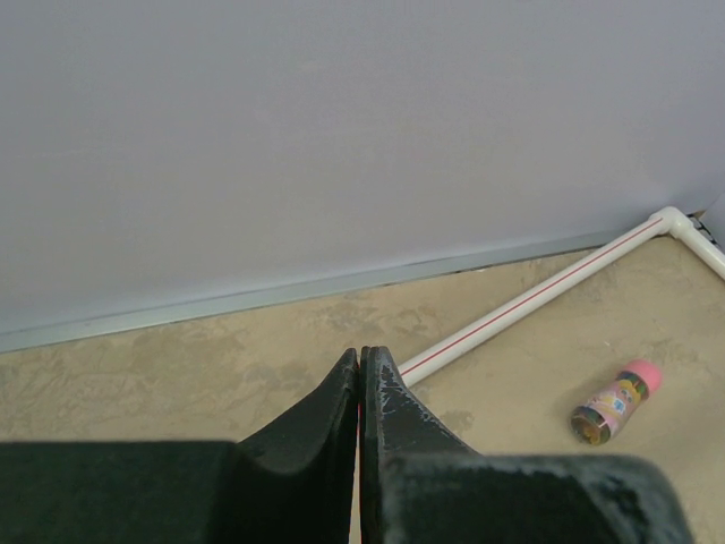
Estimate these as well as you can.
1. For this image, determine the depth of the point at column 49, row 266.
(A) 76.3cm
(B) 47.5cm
B
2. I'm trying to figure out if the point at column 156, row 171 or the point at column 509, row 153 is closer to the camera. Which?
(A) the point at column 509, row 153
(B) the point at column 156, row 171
B
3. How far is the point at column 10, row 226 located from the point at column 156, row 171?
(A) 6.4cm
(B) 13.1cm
B
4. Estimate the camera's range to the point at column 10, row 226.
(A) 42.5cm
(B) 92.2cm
A
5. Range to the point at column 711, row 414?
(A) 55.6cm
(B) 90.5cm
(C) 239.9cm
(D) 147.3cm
A
